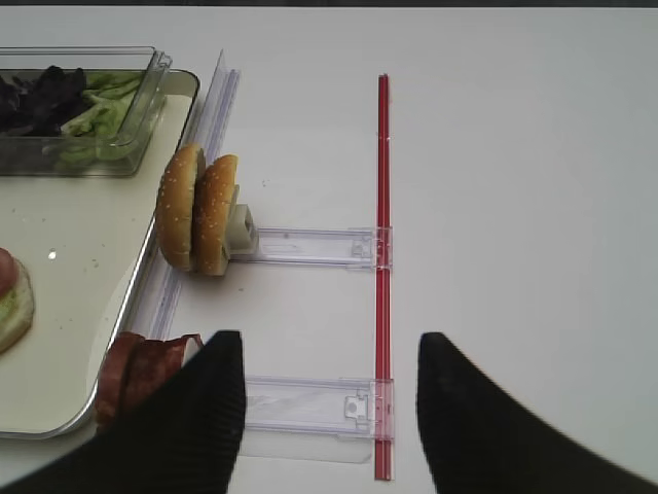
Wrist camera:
- Give the depth of pixel column 608, row 175 relative to the camera. Answer in inches.
- 17.4 in.
- Can you tell me which is farther away, pixel column 296, row 316 or the meat patties at column 145, row 374?
- Pixel column 296, row 316.
- How far from the camera would you say pixel column 183, row 49 is, in inches?
- 22.7 in.
- Is pixel column 250, row 43 nearer to the camera than pixel column 70, row 424, or the other way round?
- Pixel column 70, row 424.
- Depth to pixel column 498, row 354, please. Answer in inches.
- 13.7 in.
- how far apart pixel column 384, row 389 and the meat patties at column 145, row 374
Answer in inches.
- 6.0 in.
- What's the range from the camera to pixel column 384, row 389, in inches?
- 13.3 in.
